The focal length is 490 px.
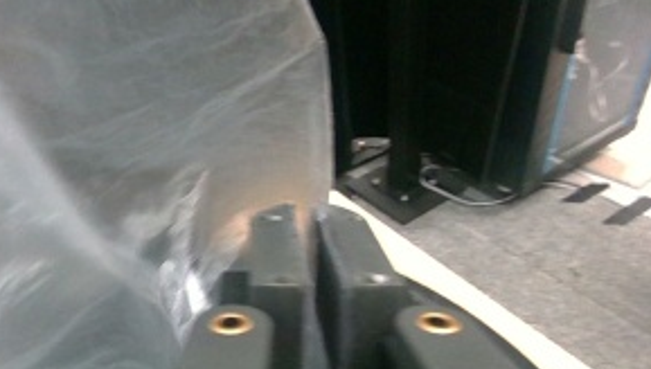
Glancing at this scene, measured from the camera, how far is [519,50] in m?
1.353

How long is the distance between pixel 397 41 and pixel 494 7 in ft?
0.930

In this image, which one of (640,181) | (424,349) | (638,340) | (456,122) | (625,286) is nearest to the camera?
(424,349)

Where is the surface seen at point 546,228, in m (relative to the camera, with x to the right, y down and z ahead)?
(0.671, 0.138, 1.591)

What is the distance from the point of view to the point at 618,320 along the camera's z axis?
1294 millimetres

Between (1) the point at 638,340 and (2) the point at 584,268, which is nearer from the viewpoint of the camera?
(1) the point at 638,340

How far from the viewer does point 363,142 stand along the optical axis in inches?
71.75

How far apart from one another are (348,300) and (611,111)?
195.2 centimetres

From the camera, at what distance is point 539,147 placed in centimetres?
155.2

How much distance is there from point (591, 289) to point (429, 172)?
0.622m

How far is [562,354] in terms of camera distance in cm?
46.7

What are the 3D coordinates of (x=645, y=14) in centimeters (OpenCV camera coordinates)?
(92.5, -49.4, 158.8)

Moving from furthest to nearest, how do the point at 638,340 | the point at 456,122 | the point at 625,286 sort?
the point at 456,122, the point at 625,286, the point at 638,340

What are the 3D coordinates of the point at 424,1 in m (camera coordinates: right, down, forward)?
(0.268, -0.507, 1.433)

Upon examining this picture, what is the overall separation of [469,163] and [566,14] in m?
0.492

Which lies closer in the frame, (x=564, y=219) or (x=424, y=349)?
(x=424, y=349)

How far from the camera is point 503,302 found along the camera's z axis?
1.356 meters

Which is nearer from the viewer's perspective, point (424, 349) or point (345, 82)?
point (424, 349)

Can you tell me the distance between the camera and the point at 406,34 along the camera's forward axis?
58.15 inches

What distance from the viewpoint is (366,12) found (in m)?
1.461

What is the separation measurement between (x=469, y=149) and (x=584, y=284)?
19.56 inches

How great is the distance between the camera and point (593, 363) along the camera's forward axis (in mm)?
1191

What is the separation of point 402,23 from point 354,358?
58.28 inches
